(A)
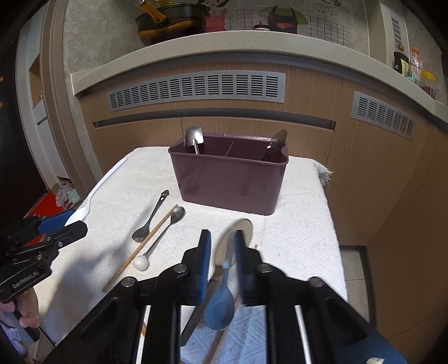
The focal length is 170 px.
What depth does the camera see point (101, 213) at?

Approximately 11.7 inches.

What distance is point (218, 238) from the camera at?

Approximately 10.1 inches.

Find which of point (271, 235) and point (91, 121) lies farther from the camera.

Point (91, 121).

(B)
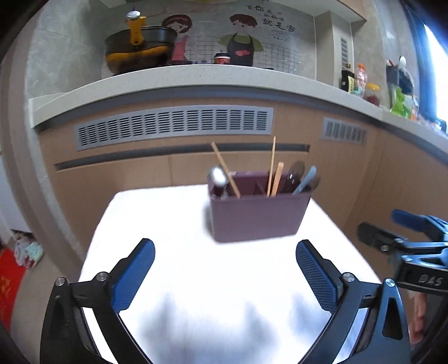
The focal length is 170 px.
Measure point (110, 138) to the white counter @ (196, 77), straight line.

Approximately 11.2 inches.

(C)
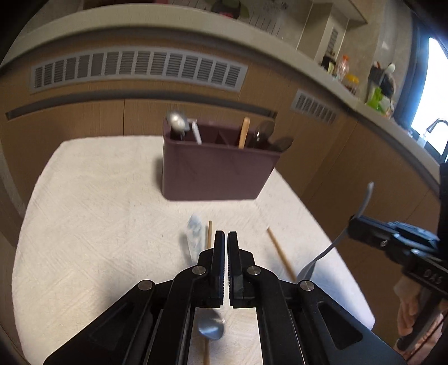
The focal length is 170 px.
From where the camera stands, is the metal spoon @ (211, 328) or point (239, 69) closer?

The metal spoon @ (211, 328).

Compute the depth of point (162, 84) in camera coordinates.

Approximately 12.9 inches.

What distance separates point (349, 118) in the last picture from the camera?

Approximately 23.0 inches.

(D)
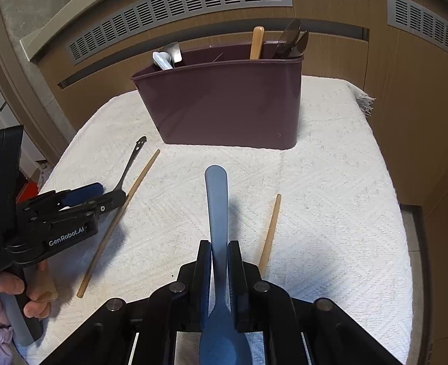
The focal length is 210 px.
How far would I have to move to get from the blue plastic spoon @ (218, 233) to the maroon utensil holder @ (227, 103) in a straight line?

Approximately 5.1 inches.

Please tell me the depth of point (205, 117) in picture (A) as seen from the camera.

Approximately 17.8 inches.

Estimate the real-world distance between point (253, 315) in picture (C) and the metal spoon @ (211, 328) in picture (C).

Approximately 2.1 inches.

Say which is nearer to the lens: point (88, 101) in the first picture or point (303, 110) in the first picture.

Point (303, 110) in the first picture.

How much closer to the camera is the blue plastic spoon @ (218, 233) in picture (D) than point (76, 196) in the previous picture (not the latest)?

2.9 inches.

